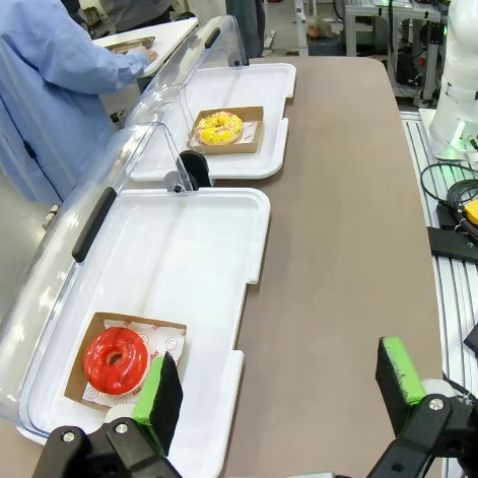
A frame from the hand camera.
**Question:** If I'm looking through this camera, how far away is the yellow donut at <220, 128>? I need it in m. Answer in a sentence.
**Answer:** The range from the camera to the yellow donut at <220, 128> is 0.72 m.

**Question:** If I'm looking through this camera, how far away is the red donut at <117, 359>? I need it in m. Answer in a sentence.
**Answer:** The range from the camera to the red donut at <117, 359> is 0.43 m.

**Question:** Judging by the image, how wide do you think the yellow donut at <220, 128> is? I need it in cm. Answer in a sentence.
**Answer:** The yellow donut at <220, 128> measures 10 cm across.

